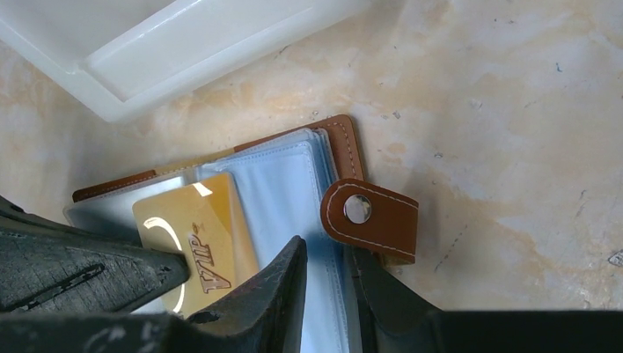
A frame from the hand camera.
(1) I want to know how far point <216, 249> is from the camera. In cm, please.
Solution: 17.3 centimetres.
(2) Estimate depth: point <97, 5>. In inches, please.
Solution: 6.7 inches.
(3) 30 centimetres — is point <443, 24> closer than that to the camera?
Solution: Yes.
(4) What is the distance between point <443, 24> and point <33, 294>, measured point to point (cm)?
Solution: 19.5 centimetres.
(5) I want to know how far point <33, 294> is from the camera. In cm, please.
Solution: 16.2 centimetres.
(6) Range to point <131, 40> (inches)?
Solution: 5.6 inches.
